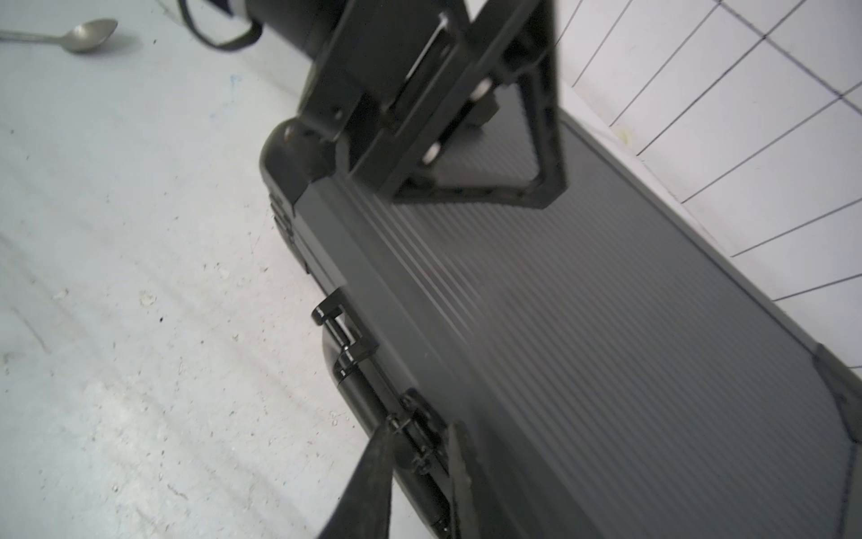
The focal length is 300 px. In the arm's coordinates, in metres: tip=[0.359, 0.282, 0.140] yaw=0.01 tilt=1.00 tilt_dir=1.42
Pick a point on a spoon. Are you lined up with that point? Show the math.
Spoon: pixel (88, 34)
Spot straight below the gripper: (406, 446)
Offset right in the image ~ -0.295 m
Offset up in the image ~ 0.304 m
Image right, in the arm's axes = (cos(yaw), sin(yaw)) = (cos(0.01), sin(0.01)) = (1.000, 0.010)
Image up, in the arm's axes = (-sin(yaw), cos(yaw)) = (-0.010, 1.000)
Move = offset right * image right + offset up * image up = -0.295 * (1.000, 0.010) + 0.304 * (-0.010, 1.000) = (-0.298, 0.301) m
Goal = tip + move = (0.359, 0.282) + (-0.298, 0.301) = (0.061, 0.583) m
Distance to move = sqrt((-0.298)**2 + 0.301**2) = 0.424 m
Lined up (within 0.02 m)? 0.424 >= 0.02, so no
